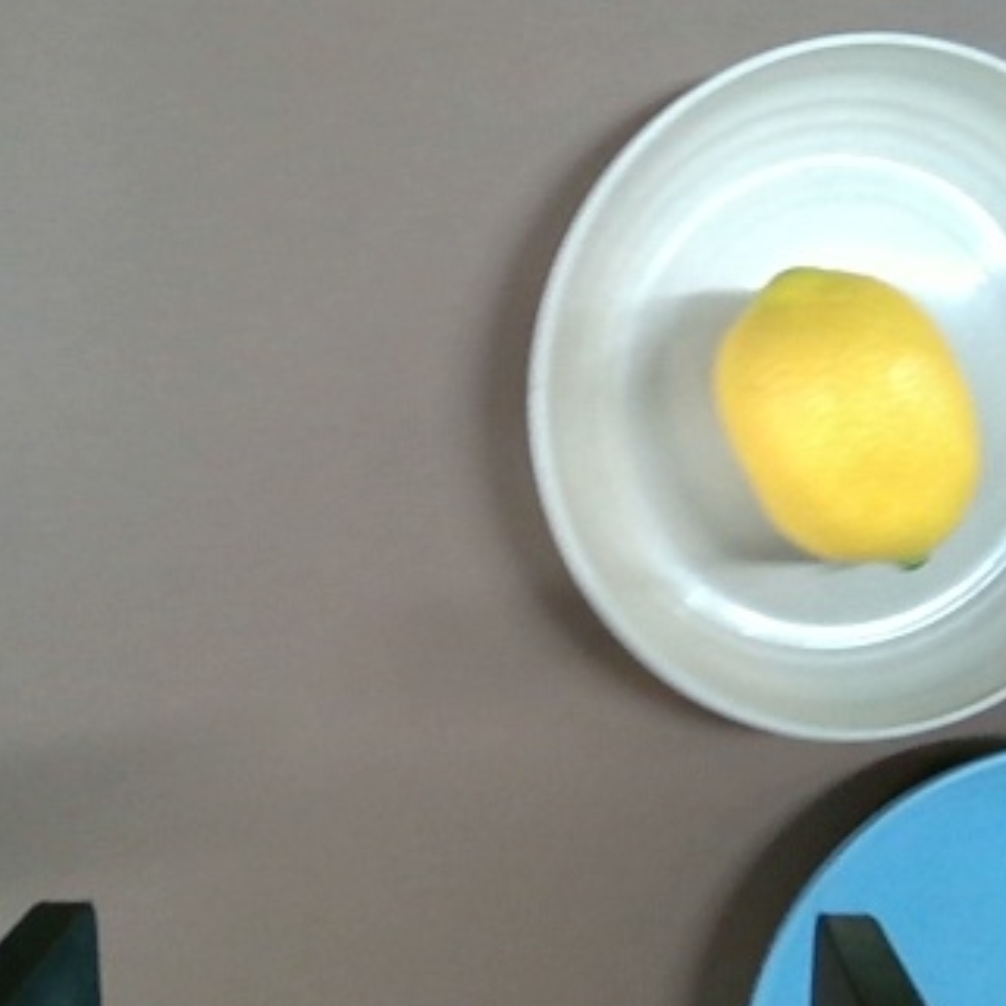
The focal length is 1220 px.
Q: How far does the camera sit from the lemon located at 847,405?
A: 30.0 cm
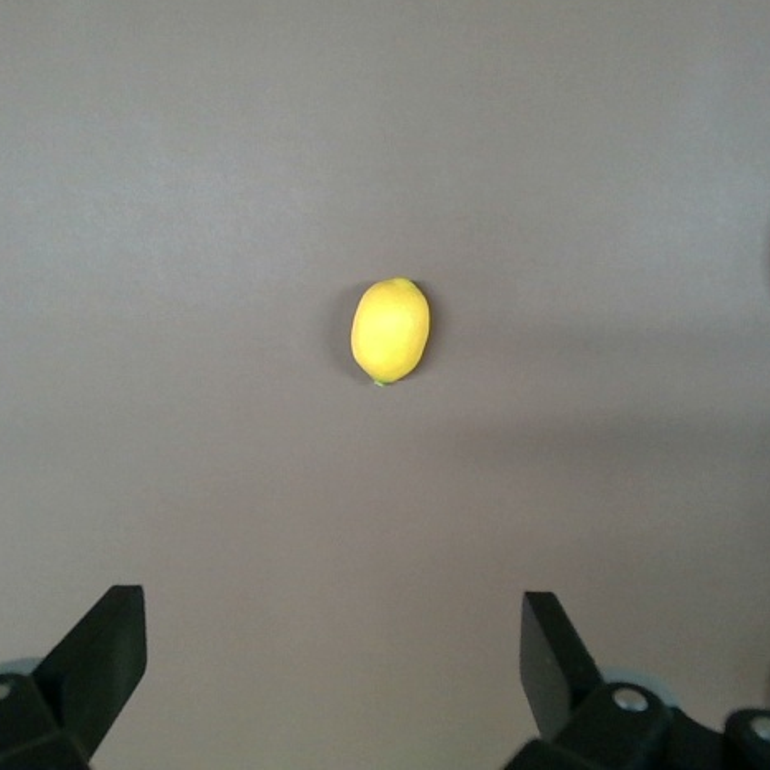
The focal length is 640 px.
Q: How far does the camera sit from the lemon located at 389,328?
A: 50.6 cm
